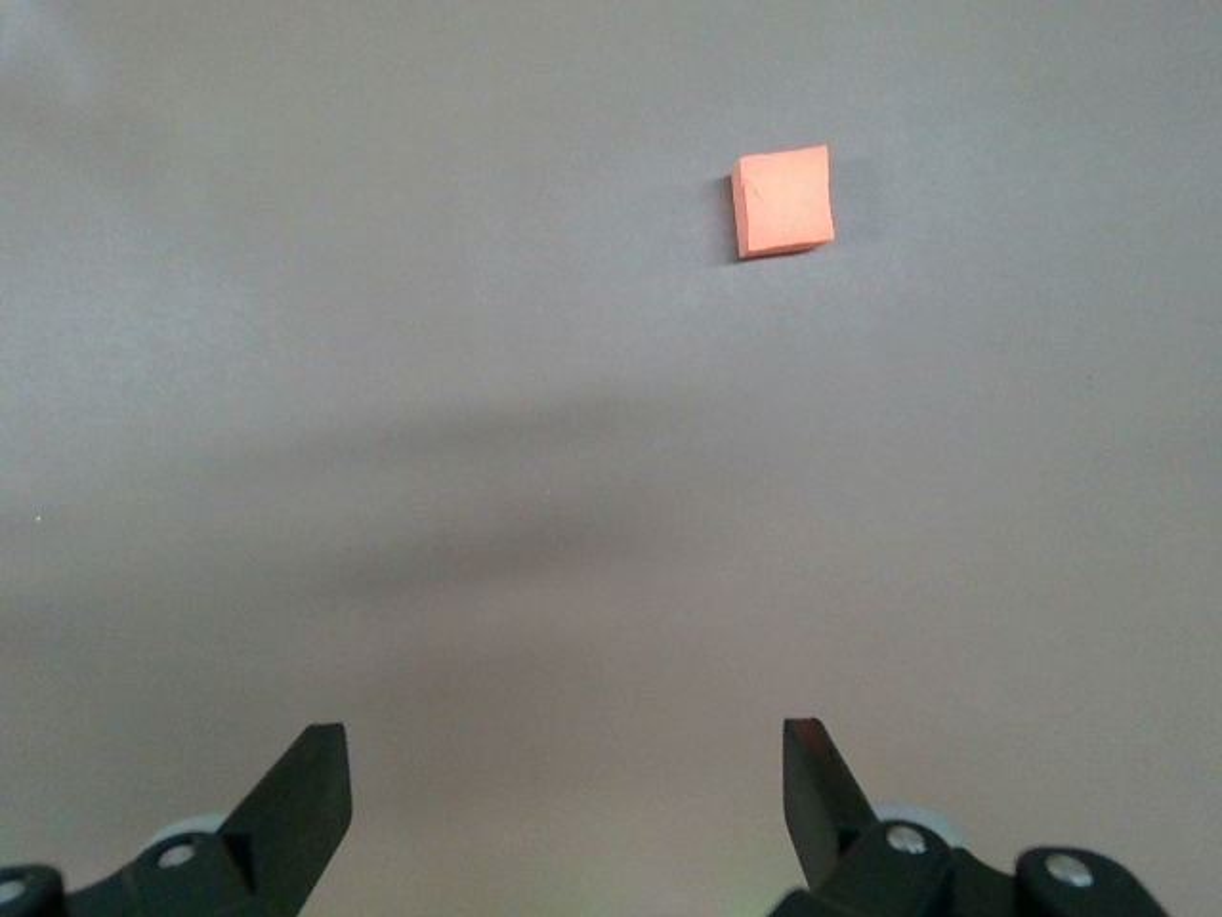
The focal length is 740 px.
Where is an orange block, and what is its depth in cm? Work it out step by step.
Position in the image: (783, 199)
Edges: (778, 153), (787, 250)
Span in pixels = sqrt((787 - 778)**2 + (250 - 153)**2) = 97 px
Real span ~ 6.7 cm
Distance = focal length * real span / span in pixels = 740 * 6.7 / 97 = 51.1 cm
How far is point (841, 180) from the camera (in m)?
0.548
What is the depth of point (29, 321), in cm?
60.7
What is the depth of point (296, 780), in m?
0.134
